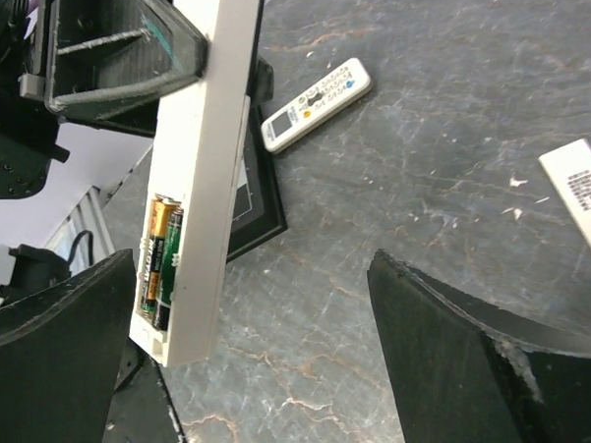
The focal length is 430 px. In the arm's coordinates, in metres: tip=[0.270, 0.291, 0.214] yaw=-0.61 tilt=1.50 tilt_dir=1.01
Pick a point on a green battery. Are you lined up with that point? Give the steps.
Green battery: pixel (176, 217)
Where the gripper would land, going straight down: (436, 371)
Error right in the picture ≈ -0.015 m
Error up in the picture ≈ 0.010 m
Picture right, in the arm's axes = (cos(yaw), sin(yaw)) = (cos(-0.61), sin(-0.61)) = (0.820, -0.573)
Picture up, in the arm's axes = (-sin(yaw), cos(yaw)) = (0.573, 0.820)
Move = error right · picture right + error up · picture up = -0.015 · (0.820, -0.573) + 0.010 · (0.573, 0.820) = (-0.007, 0.017) m
Goal = tip + move = (0.270, 0.291) + (-0.007, 0.017) = (0.263, 0.308) m
Length of the move = √((-0.007)² + 0.017²) = 0.018 m
Lined up (within 0.02 m)? 0.018 < 0.02, so yes
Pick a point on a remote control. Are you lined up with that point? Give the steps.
Remote control: pixel (337, 89)
Where the gripper would land, going straight down: (436, 371)
Error right in the picture ≈ -0.027 m
Error up in the picture ≈ 0.278 m
Picture right, in the arm's axes = (cos(yaw), sin(yaw)) = (cos(-0.61), sin(-0.61)) = (0.820, -0.573)
Picture up, in the arm's axes = (-sin(yaw), cos(yaw)) = (0.573, 0.820)
Move = error right · picture right + error up · picture up = -0.027 · (0.820, -0.573) + 0.278 · (0.573, 0.820) = (0.137, 0.243) m
Goal = tip + move = (0.270, 0.291) + (0.137, 0.243) = (0.407, 0.534) m
Length of the move = √(0.137² + 0.243²) = 0.279 m
Lined up (within 0.02 m)? 0.279 ≥ 0.02, so no
